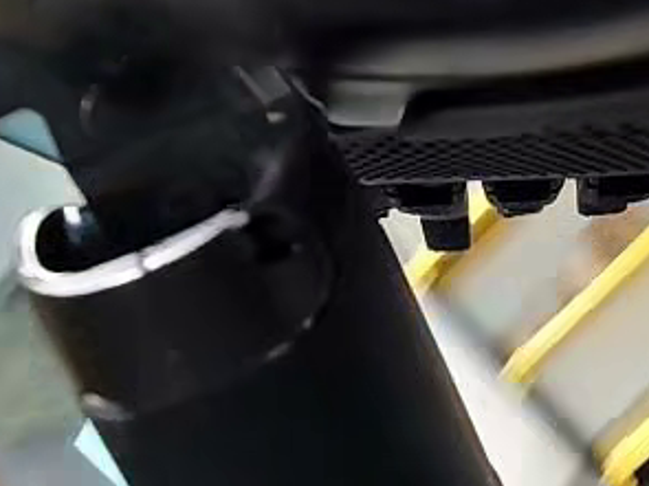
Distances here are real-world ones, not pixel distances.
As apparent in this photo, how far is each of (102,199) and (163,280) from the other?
1.1cm

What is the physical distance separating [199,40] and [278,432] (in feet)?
0.139

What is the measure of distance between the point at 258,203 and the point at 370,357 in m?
0.024

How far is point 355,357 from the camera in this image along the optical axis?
0.078 metres

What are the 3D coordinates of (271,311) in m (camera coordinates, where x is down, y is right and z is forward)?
(0.007, -0.005, 0.065)

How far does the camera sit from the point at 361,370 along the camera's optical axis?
0.078 metres

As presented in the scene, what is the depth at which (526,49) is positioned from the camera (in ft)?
0.200

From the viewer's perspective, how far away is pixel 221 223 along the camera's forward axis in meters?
0.064

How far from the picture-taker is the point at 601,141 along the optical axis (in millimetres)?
76

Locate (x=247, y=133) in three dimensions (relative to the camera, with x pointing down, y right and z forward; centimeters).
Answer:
(-1.0, -0.7, 6.7)

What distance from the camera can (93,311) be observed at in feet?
0.247

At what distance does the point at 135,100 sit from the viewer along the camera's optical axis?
0.219ft

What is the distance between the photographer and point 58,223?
0.248ft

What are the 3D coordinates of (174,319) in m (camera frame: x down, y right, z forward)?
(0.008, -0.014, 0.069)

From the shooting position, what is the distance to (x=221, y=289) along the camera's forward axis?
6.6cm

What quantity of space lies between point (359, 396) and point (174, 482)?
25mm

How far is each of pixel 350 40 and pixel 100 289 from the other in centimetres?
3.6

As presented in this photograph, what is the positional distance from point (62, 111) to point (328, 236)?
1.03 inches
